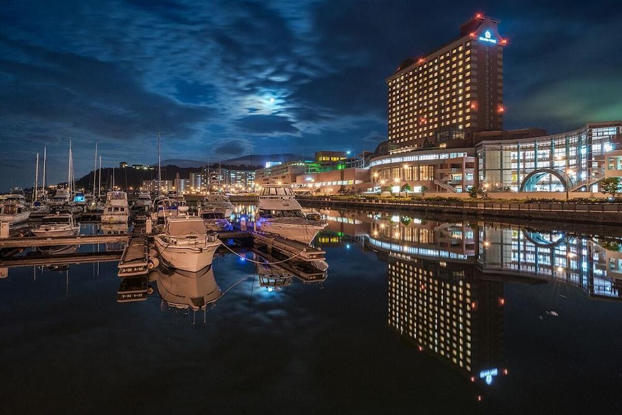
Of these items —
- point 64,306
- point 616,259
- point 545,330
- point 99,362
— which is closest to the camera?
point 99,362

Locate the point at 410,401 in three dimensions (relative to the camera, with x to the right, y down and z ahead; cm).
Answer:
(225, 439, 845)

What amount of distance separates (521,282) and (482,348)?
9929mm

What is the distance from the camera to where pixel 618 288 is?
1806 centimetres

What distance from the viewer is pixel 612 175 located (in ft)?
237

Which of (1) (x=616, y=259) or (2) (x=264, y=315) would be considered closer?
(2) (x=264, y=315)

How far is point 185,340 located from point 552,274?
66.6 feet

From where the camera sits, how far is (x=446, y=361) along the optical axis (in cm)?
1050

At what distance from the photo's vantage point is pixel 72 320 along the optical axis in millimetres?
14062

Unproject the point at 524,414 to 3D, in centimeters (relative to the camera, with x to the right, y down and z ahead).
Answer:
(458, 443, 798)

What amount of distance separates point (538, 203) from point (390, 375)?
56.9 m

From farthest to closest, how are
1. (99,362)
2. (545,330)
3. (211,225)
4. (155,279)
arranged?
1. (211,225)
2. (155,279)
3. (545,330)
4. (99,362)

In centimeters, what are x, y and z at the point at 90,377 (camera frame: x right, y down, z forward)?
(-561, 434, 946)

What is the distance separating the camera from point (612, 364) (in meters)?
10.1

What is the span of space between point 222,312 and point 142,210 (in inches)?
2693

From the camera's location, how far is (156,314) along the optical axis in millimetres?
14359

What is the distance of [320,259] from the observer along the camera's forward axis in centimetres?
2266

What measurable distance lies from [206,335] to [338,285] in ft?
28.5

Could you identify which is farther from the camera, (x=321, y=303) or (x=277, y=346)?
(x=321, y=303)

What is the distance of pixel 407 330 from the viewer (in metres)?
12.9

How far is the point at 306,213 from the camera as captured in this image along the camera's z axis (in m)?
72.2

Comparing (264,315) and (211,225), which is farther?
(211,225)

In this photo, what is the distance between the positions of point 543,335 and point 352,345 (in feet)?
21.0
